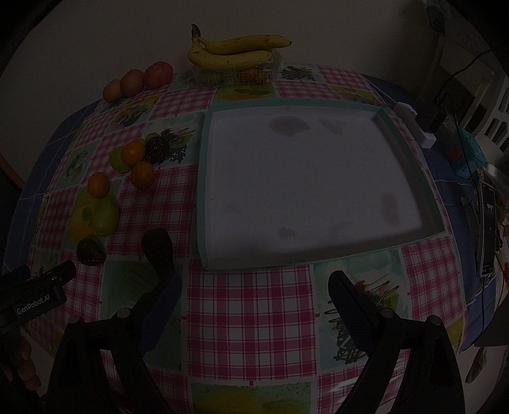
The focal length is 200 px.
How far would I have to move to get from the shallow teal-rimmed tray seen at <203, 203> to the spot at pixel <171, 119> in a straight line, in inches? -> 8.4
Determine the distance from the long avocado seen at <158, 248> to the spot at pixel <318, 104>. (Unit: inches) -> 11.8
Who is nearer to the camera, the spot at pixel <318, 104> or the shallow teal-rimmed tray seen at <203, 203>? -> shallow teal-rimmed tray seen at <203, 203>
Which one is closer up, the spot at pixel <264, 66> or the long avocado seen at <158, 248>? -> long avocado seen at <158, 248>
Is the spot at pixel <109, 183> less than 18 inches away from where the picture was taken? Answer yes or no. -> yes
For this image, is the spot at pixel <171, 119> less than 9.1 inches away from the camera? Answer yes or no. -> no
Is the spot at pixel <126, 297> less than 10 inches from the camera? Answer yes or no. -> yes
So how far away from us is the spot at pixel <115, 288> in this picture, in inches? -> 7.0
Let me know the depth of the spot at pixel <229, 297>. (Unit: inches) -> 7.0
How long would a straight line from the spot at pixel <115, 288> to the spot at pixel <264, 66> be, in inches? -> 17.2
